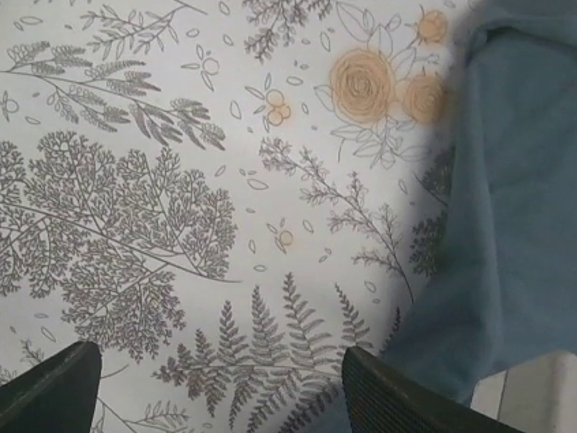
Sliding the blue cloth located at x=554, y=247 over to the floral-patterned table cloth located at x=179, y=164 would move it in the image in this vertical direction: up.
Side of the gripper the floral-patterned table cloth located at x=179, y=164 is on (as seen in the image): left
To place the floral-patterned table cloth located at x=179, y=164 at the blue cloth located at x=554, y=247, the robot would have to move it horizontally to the right in the image.
